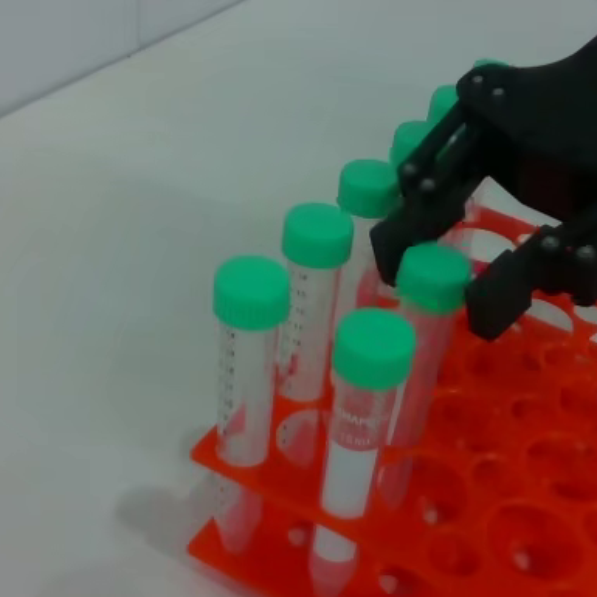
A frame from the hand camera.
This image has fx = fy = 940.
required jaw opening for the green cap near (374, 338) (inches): 0.8
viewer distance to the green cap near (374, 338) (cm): 23.5
